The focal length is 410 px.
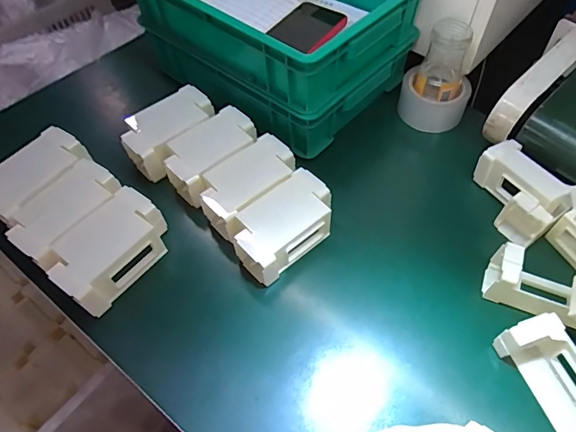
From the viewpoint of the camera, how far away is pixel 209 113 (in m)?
0.581

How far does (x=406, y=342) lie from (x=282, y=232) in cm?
17.9

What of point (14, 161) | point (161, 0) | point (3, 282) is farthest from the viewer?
point (3, 282)

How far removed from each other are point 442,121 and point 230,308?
408 millimetres

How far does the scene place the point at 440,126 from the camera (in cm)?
60.5

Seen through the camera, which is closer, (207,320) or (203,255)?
(207,320)

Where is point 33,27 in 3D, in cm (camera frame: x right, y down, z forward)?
(-56.4, -41.5, 101.0)

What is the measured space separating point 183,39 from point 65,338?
1.890ft

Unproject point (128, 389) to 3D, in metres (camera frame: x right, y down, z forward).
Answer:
(-0.232, 0.254, 0.588)

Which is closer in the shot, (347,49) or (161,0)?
(347,49)

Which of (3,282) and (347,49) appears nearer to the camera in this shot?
(347,49)

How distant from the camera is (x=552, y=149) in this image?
0.493 metres

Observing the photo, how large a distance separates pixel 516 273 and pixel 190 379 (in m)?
0.354

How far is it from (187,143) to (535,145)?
444mm

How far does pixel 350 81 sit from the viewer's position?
537mm

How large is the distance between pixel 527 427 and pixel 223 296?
0.345m

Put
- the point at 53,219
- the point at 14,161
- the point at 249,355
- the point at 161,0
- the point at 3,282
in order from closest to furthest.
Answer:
the point at 249,355 → the point at 53,219 → the point at 14,161 → the point at 161,0 → the point at 3,282

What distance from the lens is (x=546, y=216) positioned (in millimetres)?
439

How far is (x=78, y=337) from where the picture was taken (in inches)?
30.92

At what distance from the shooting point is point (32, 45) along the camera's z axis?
90.8 cm

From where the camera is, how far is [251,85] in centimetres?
55.2

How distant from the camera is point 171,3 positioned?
59.2cm

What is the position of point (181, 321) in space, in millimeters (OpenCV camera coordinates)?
(-118, 119, 453)
